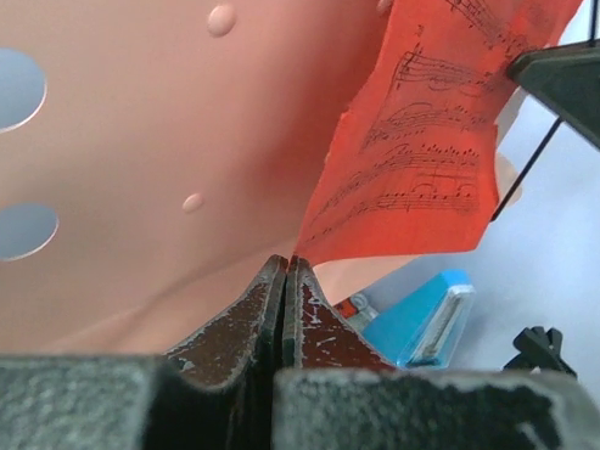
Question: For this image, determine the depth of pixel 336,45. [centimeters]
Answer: The depth is 17 centimeters.

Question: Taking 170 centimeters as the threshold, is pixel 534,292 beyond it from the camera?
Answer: no

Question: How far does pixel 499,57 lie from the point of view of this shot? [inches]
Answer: Roughly 9 inches from the viewpoint.

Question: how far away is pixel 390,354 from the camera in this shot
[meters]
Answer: I'd say 0.71 meters.

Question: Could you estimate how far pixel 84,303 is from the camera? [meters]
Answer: Depth: 0.17 meters.

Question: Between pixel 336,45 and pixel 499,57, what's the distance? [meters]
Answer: Roughly 0.09 meters in a straight line.

